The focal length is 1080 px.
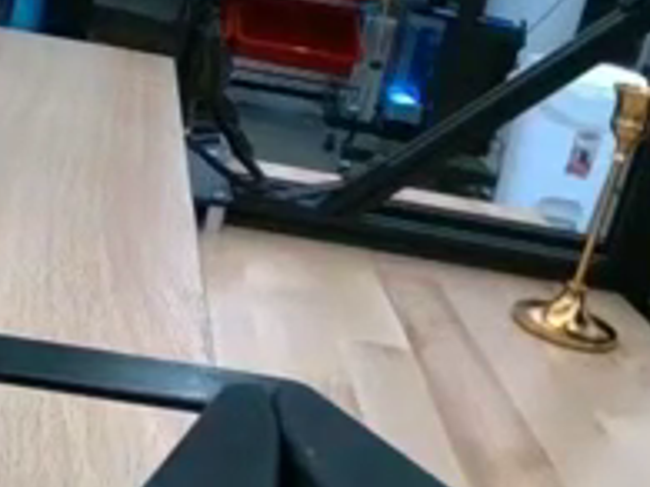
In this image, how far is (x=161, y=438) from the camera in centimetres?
18.0

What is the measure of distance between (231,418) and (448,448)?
0.449 meters

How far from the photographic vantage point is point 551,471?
0.538m

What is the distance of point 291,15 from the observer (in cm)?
516.5

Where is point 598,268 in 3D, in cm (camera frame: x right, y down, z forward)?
(20.0, 1.9, 84.3)

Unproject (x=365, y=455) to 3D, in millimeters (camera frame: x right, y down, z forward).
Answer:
(3, 17, 88)

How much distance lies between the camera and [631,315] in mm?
803

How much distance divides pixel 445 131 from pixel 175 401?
2.029ft

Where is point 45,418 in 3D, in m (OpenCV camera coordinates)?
(-0.048, 0.030, 0.178)

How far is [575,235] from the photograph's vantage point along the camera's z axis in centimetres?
89.0

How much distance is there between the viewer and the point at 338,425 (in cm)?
9.3

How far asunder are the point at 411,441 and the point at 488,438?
4.7cm

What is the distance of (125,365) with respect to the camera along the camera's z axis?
0.200 meters

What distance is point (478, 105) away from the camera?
78.6 centimetres

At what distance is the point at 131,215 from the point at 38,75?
163 millimetres

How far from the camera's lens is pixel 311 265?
2.458ft

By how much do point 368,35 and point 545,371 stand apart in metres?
4.606

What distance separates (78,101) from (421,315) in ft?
1.169
